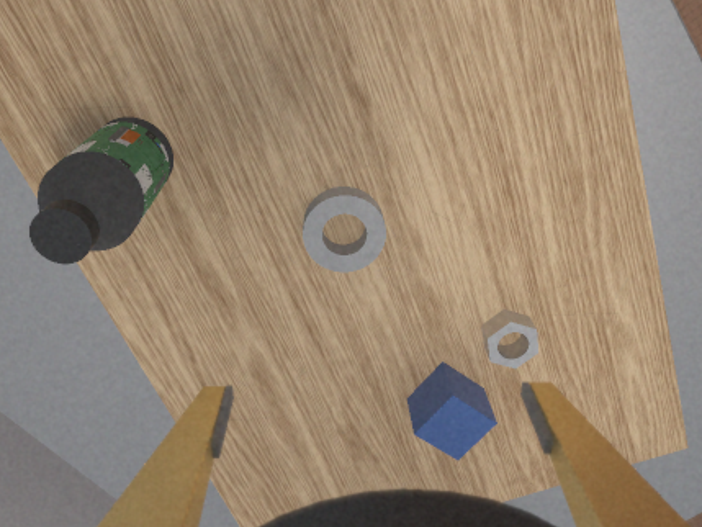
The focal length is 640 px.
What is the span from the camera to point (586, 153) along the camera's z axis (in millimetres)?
460

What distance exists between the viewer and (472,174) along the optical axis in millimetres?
463

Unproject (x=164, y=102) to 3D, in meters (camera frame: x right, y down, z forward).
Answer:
(-0.125, -0.108, 0.431)

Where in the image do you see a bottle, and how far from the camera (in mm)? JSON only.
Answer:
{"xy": [100, 190], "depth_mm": 339}

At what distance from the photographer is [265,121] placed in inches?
17.31

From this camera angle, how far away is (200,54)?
16.49 inches

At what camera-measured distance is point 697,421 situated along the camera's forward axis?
0.57 meters

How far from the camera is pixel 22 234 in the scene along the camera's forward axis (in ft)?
1.53

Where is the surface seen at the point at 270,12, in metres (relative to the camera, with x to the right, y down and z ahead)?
(-0.051, -0.160, 0.410)

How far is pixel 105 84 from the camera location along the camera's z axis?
1.391ft

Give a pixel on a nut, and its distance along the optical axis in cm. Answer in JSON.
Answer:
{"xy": [514, 349], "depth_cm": 51.9}

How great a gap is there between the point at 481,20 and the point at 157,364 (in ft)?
1.16

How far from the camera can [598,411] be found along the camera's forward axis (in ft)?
1.84

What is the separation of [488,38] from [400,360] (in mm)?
256

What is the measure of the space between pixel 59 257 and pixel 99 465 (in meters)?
0.31

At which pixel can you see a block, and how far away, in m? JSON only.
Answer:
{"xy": [450, 411], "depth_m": 0.496}
